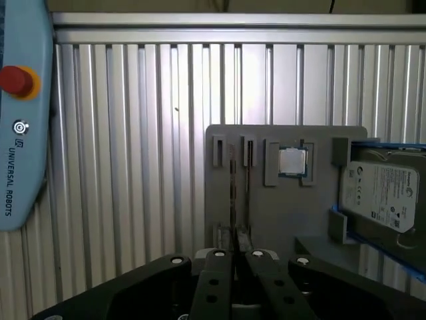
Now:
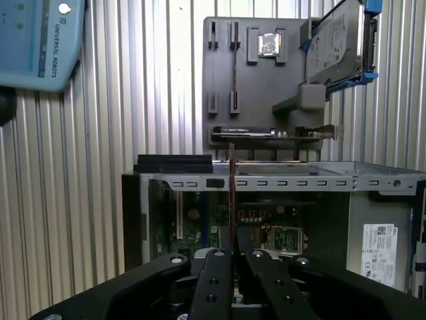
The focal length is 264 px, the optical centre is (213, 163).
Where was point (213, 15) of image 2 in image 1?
[219, 120]
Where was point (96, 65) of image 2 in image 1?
[68, 185]
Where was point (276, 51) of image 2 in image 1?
[302, 171]
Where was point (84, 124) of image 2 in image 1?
[55, 258]
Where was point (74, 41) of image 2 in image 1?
[34, 168]
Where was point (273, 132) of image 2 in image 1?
hidden
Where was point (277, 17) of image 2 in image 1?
[302, 121]
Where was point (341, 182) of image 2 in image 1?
out of view
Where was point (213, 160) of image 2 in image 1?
hidden
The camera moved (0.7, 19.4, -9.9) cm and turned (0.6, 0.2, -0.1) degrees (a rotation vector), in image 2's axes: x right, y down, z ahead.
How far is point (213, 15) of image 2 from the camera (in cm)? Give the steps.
Same point in image 1: (219, 120)
Lens distortion: small
With the camera's turn undone = (219, 120) rotated by (-0.6, -0.2, 0.1) degrees = (218, 123)
Shift in y = 123 − 15 = 108 px
Pixels from centre = 123 − 163 = -40 px
Depth = (focal length × move down − pixels from centre × move ahead) / shift = (264 × 19.4 − (-40) × (-9.9)) / 108 = (5121.6 − 396) / 108 = 4725.6 / 108 = 43.8 cm
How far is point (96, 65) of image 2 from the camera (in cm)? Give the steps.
Same point in image 1: (68, 185)
Lens distortion: small
With the camera's turn undone = (68, 185) rotated by (-0.6, -0.2, 0.1) degrees = (67, 188)
Shift in y = 188 − 65 = 123 px
Pixels from centre = 188 − 163 = 25 px
Depth = (focal length × move down − pixels from centre × move ahead) / shift = (264 × 19.4 − 25 × (-9.9)) / 123 = (5121.6 − (-247.5)) / 123 = 5369.1 / 123 = 43.7 cm
